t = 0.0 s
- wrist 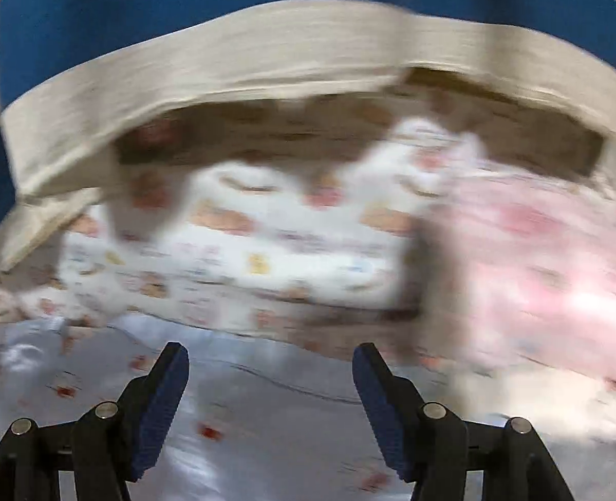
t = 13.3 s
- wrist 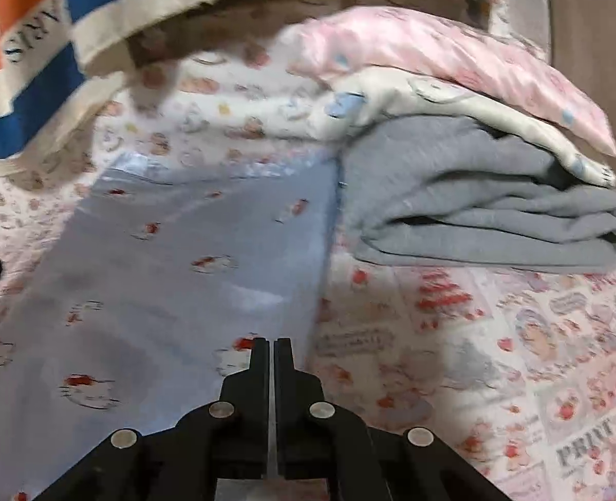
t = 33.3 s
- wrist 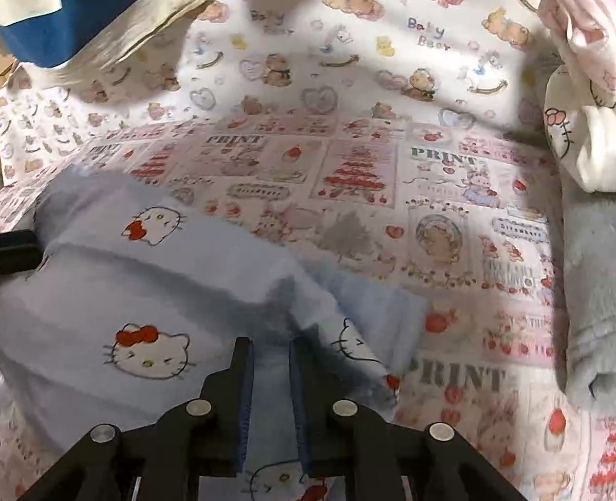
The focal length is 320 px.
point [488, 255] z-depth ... 15.9 cm.
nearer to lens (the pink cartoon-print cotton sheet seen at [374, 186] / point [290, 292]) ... Point [290, 292].
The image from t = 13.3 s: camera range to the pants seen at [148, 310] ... 18.1 cm.
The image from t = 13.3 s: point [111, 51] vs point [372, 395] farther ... Point [111, 51].
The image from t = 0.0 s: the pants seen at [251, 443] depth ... 18.8 cm.
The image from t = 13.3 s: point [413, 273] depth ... 20.5 cm.
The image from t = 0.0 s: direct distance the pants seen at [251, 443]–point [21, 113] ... 24.2 cm.
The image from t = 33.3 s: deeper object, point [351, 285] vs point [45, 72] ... Point [45, 72].
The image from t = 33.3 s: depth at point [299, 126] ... 26.1 cm.
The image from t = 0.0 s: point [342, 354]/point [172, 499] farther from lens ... Point [342, 354].
